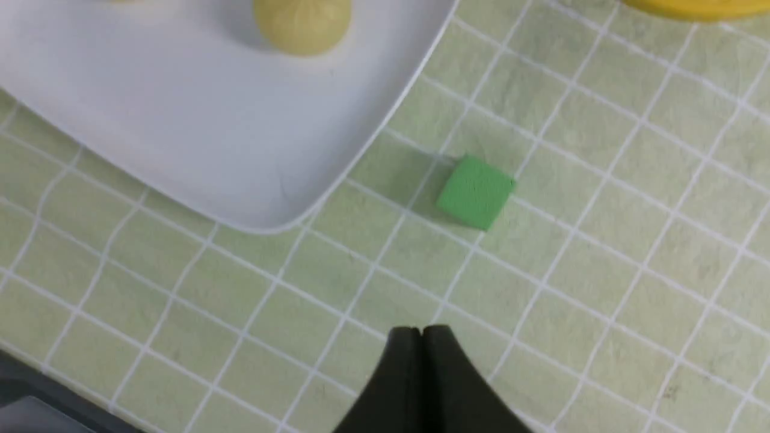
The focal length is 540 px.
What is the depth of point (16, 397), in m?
0.329
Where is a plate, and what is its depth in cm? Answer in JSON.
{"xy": [239, 124], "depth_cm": 33.6}
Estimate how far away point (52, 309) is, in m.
0.337
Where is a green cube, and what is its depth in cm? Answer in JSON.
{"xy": [477, 190], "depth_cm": 30.5}
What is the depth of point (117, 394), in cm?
33.6
